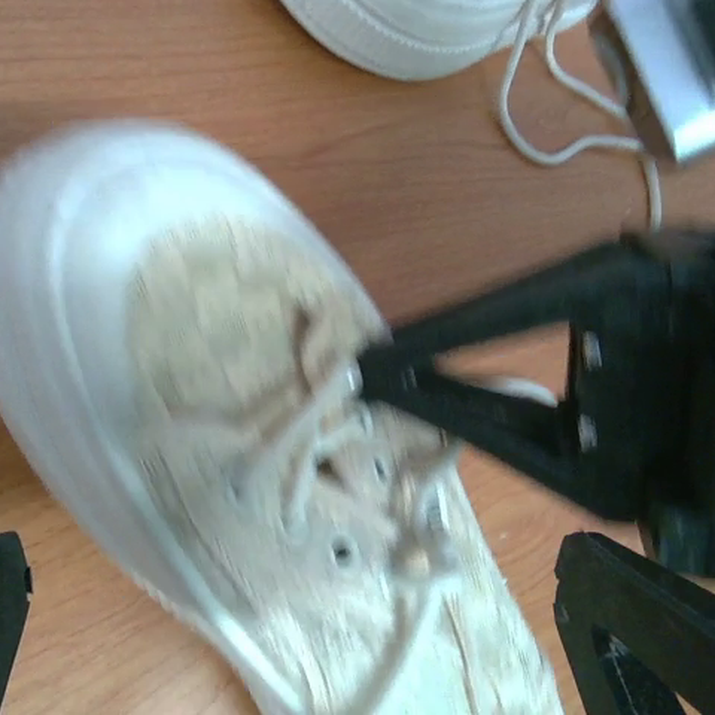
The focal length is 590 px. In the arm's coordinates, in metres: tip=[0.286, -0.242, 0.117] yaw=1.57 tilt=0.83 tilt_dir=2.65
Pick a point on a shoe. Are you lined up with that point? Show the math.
Shoe: pixel (167, 326)
Where the gripper would land, going straight down: (212, 558)
Gap right in the image ≈ -0.014 m
Gap up in the image ≈ 0.051 m
Image right, in the arm's axes = (cos(yaw), sin(yaw)) = (cos(1.57), sin(1.57)) = (0.001, 1.000)
Image up, in the arm's axes = (-sin(yaw), cos(yaw)) = (-1.000, 0.001)
Move = gap right × image right + gap up × image up = -0.014 × (0.001, 1.000) + 0.051 × (-1.000, 0.001) = (-0.051, -0.014) m
Target = tip + move = (0.286, -0.242) + (-0.051, -0.014) = (0.235, -0.256) m
Distance to move = √((-0.051)² + (-0.014)²) = 0.053 m
Lined up (within 0.02 m)? 0.053 ≥ 0.02, so no
